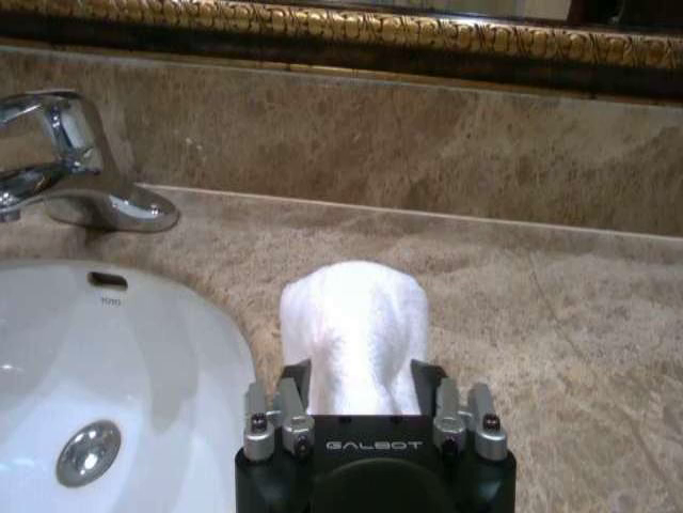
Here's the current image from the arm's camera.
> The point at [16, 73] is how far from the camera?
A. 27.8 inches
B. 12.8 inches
B
